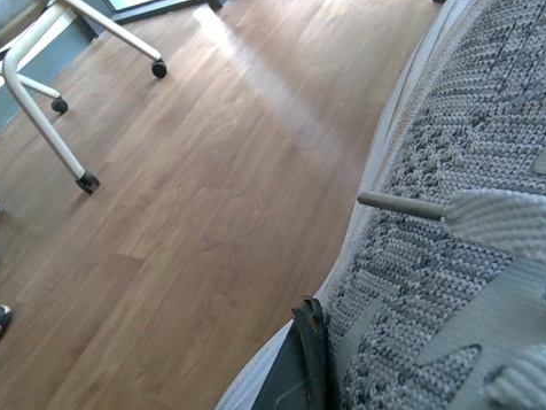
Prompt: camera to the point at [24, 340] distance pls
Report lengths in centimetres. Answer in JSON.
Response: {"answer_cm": 95.1}

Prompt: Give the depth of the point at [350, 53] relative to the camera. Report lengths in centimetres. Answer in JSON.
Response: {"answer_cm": 116.6}

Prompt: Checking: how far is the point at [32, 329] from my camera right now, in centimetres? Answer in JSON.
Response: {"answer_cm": 96.3}

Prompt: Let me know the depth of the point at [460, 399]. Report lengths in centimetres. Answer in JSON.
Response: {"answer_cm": 6.4}

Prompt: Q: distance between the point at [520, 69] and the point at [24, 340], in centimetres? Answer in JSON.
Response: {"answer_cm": 107.8}

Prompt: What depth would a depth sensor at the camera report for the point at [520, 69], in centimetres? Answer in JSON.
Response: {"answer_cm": 8.6}

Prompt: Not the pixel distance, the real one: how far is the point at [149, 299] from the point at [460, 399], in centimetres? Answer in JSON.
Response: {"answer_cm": 85.6}

